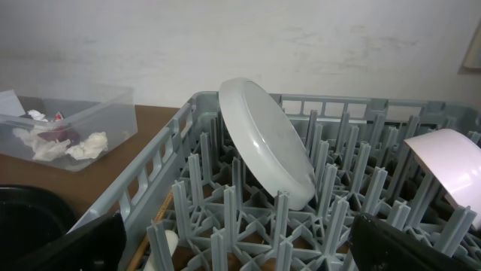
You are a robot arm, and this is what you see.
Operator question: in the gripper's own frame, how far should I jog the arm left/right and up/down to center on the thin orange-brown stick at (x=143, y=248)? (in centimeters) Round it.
The alignment correction needed for the thin orange-brown stick at (x=143, y=248) in the gripper's frame is 10 centimeters left and 15 centimeters down.
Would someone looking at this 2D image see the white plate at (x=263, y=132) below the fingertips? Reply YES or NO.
NO.
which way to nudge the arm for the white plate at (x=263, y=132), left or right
That's right.
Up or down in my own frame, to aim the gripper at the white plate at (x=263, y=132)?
In the end effector's frame, the vertical direction toward the white plate at (x=263, y=132) is down.
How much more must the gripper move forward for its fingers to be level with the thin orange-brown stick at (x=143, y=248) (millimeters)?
Still 117 millimeters.
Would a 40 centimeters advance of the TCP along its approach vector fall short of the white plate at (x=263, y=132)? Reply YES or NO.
NO
